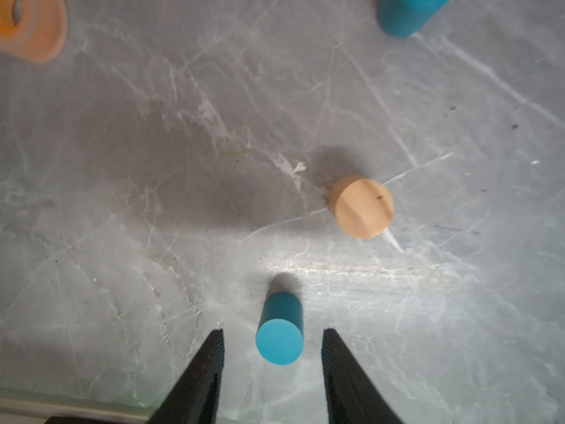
the point at (40, 274) distance to camera (inches) ... 7.4
the upright blue cylinder @ (278, 338) observed depth (inches) ... 5.8
the tan cylinder @ (361, 206) observed depth (inches) ... 5.0
the upright blue cylinder @ (278, 338) → the tan cylinder @ (361, 206) length (inches) ... 3.5
the point at (209, 361) range from camera (inches) ... 3.0
